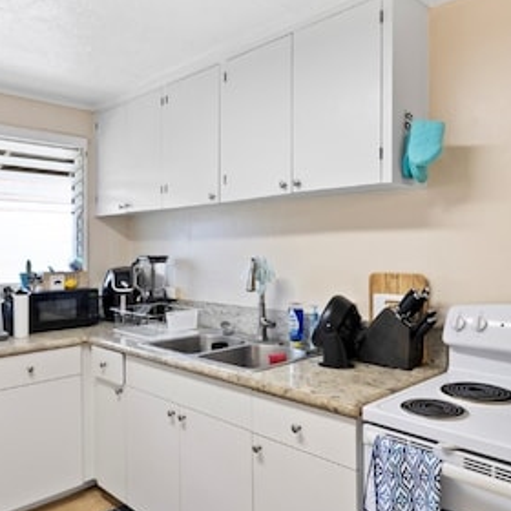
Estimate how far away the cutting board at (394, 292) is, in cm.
212.1
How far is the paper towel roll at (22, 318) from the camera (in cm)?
275.4
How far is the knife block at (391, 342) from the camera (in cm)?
191.0
